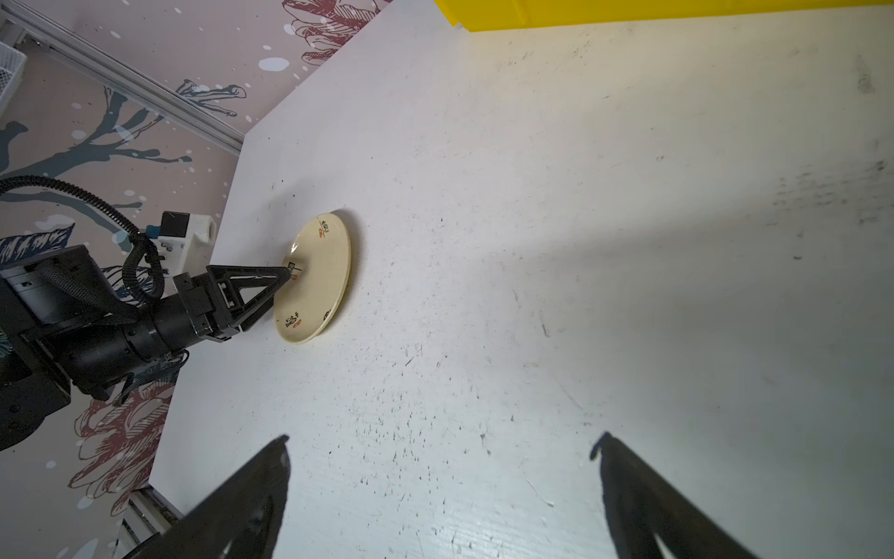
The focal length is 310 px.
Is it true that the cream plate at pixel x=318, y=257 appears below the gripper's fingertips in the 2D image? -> no
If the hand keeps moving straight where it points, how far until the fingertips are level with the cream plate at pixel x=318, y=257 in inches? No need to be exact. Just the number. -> 12
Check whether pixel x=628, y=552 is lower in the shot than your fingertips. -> yes
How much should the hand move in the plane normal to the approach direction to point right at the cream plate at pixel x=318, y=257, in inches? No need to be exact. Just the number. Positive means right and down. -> [-7, 3]
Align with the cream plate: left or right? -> left
